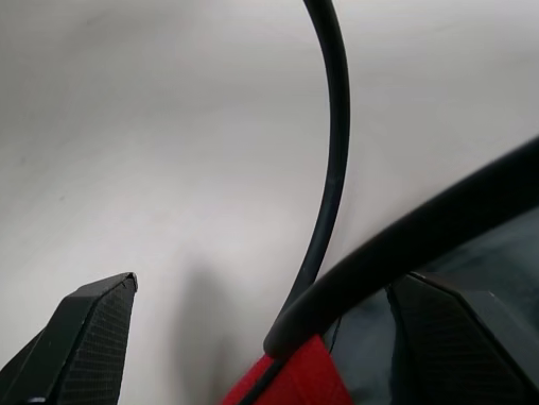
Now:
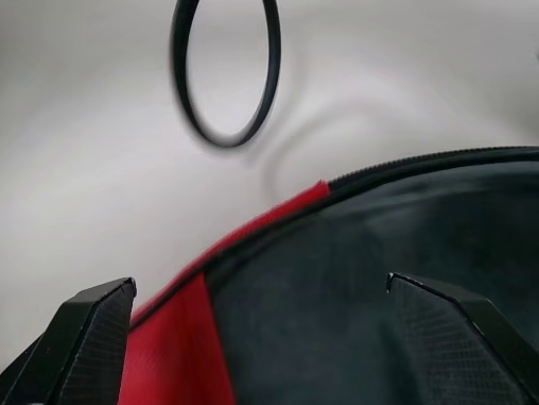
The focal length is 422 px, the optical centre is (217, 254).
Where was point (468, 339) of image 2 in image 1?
on the gripper
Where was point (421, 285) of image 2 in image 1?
on the gripper
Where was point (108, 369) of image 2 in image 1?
on the gripper
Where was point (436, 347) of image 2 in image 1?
on the gripper
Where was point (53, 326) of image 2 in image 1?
on the gripper
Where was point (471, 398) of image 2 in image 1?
on the gripper
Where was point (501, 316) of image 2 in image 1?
on the gripper
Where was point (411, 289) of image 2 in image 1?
on the gripper
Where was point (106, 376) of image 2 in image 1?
on the gripper
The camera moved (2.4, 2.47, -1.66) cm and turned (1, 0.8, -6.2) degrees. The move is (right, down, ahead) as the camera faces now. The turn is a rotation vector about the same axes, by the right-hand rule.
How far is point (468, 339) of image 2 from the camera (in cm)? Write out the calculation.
Match in image 1: it moves with the camera, so can't triangulate
Depth by eye ≈ 7.3 cm
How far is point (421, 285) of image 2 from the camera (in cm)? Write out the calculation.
Match in image 1: it moves with the camera, so can't triangulate
Depth by eye ≈ 9.1 cm
